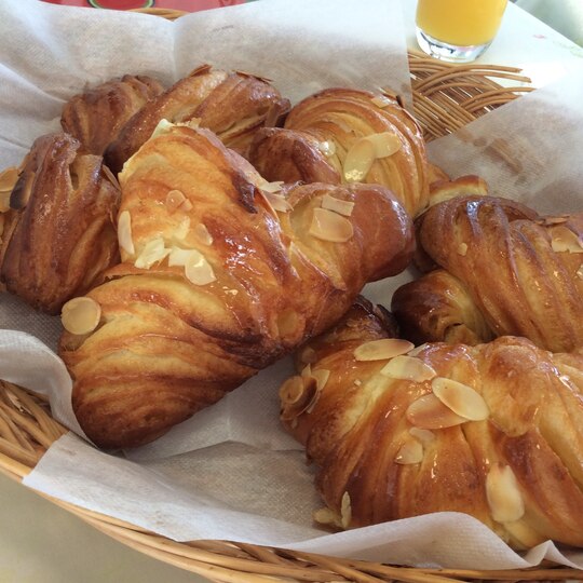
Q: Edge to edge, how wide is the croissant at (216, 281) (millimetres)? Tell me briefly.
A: Somewhere near 81 millimeters.
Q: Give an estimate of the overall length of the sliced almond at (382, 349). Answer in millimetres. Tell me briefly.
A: Roughly 20 millimeters.
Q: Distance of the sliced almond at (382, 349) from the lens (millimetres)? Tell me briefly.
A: The depth is 365 millimeters.
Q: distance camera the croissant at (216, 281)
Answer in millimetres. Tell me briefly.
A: 347 millimeters from the camera.
